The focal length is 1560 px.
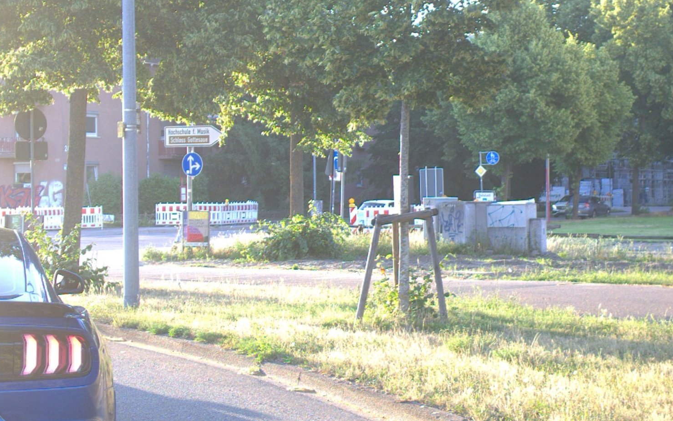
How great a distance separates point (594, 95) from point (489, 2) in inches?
2259

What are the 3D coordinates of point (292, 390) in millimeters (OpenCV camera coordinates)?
(-366, 1488, 12988)

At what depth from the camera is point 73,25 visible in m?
21.3

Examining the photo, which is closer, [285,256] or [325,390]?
[325,390]

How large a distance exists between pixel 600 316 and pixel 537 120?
2056 inches

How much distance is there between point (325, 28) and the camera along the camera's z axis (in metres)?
16.1

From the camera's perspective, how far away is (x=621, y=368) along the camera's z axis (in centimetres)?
1386

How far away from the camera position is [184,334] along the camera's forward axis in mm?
16638

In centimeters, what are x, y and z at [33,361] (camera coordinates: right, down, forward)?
(-128, 63, 656)

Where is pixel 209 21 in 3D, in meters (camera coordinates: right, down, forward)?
(-1.84, -2.72, 22.61)

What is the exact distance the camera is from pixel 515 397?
11.6m

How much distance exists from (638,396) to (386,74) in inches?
204

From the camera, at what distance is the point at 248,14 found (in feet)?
75.2

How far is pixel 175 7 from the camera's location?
70.6 ft

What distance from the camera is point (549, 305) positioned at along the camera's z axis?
21389mm

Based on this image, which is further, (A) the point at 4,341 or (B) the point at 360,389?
(B) the point at 360,389

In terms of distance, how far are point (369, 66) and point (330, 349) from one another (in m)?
3.13

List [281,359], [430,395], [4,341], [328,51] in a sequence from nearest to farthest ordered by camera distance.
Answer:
[4,341] → [430,395] → [281,359] → [328,51]

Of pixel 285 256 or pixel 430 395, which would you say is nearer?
pixel 430 395

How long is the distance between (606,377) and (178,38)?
36.9 ft

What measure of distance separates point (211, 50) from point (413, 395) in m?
11.1

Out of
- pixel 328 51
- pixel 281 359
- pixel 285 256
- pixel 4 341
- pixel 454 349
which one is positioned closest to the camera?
pixel 4 341

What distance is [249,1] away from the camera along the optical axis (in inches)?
899
